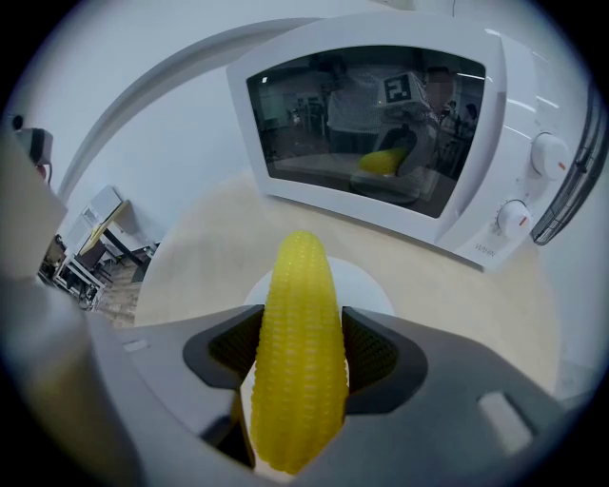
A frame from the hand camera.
### Tell me how far into the scene pixel 262,361 sits, measured from the camera. Roughly is fine.
approx. 6 cm

### How do the ribbed yellow corn cob located at 297,352 and pixel 274,232 compare, which is closer to the camera?
the ribbed yellow corn cob located at 297,352

### How far does pixel 248,368 lie from the point of view of this shot? Roughly is fine.
approx. 7 cm

